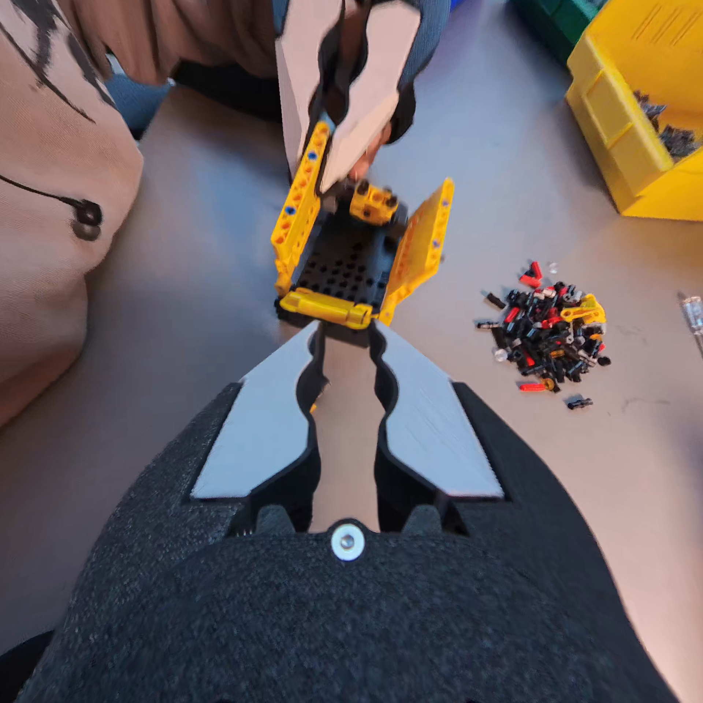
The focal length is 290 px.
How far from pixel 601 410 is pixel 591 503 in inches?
2.55

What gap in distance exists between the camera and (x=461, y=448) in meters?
0.073

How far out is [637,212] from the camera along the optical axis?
0.926 ft

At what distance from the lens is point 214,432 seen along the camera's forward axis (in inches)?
3.03

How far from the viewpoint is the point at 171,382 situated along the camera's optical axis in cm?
18.2

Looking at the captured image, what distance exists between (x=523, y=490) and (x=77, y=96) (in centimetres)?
29.3

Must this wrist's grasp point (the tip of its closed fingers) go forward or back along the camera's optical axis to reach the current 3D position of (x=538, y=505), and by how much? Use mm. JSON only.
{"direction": "back", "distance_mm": 91}

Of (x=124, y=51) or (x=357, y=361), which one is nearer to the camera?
(x=357, y=361)

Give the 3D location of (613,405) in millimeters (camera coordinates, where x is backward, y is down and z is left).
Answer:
(-212, 39, -188)

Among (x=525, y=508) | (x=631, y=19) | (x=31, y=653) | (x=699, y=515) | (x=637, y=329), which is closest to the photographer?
(x=525, y=508)

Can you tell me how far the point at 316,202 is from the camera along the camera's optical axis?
16.5 cm

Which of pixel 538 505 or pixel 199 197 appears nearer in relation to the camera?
pixel 538 505

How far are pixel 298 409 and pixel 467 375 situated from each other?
15.7cm

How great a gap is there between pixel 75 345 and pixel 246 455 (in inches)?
6.84

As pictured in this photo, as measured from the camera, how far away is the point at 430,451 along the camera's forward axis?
72mm

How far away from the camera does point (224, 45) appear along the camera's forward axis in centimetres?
24.4

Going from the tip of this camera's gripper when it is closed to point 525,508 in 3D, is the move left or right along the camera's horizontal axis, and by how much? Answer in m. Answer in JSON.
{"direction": "right", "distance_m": 0.036}

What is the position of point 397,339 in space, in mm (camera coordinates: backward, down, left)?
(-117, -5, -18)

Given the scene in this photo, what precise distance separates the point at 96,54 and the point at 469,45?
1.334ft

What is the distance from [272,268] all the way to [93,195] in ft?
0.384

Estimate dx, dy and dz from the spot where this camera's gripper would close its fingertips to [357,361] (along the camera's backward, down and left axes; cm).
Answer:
(-4.9, 2.1, -0.4)

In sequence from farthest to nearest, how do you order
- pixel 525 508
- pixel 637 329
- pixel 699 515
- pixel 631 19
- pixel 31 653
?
pixel 631 19 → pixel 637 329 → pixel 699 515 → pixel 31 653 → pixel 525 508

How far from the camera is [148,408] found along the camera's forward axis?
175mm

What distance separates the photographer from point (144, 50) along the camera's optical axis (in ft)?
0.830

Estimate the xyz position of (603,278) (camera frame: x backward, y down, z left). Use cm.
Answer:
(-25.6, -6.3, -21.9)

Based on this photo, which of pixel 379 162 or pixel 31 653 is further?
pixel 379 162

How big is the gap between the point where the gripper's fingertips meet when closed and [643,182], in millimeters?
297
